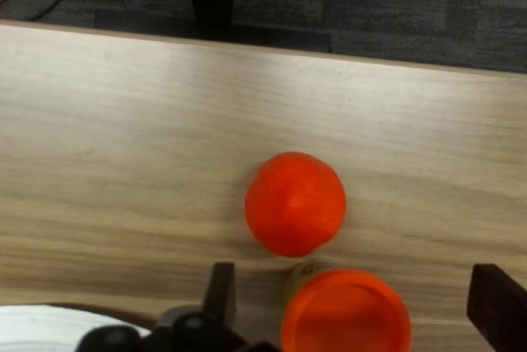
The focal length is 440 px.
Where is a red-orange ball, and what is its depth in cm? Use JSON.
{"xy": [296, 195], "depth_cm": 16.6}
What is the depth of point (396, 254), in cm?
22.4
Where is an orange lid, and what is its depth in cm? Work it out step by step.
Location: (347, 318)
Edge pixels: (281, 330), (408, 317)
Size in the image = √((408 - 281)² + (330 - 317)²) = 128 px
Physical size ≈ 5.0 cm
Distance = focal length × physical size / size in the image = 440 × 5.0 / 128 = 17.2 cm
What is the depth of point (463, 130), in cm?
21.9
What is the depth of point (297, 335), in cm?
16.7
